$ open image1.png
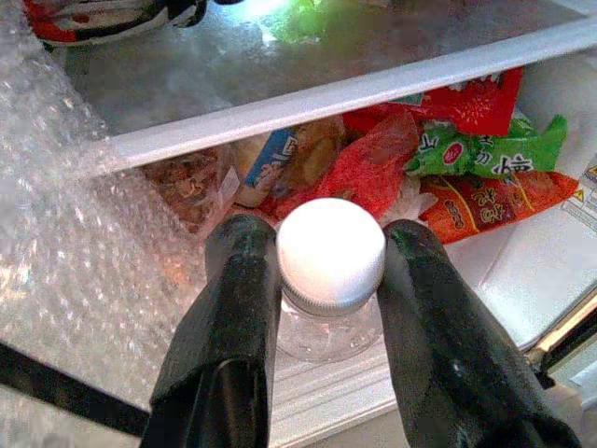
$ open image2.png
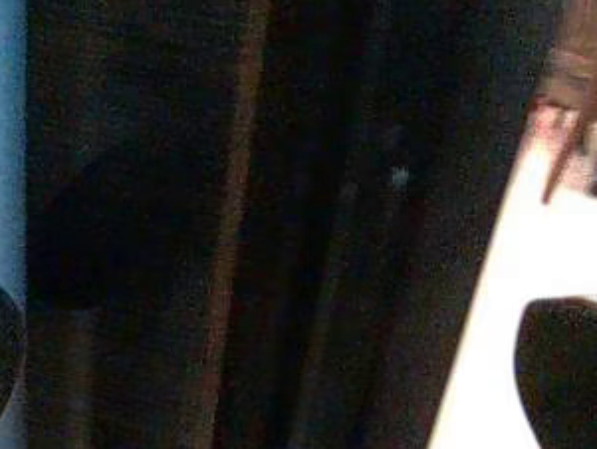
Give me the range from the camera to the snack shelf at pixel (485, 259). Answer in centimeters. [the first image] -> It's roughly 63 cm from the lens.
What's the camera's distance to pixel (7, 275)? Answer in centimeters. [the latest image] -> That's 11 cm.
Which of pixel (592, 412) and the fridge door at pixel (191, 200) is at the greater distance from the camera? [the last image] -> The fridge door at pixel (191, 200) sits farther back.
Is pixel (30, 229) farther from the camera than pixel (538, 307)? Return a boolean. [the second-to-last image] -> False
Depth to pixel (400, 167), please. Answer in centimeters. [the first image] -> 42 cm or so.
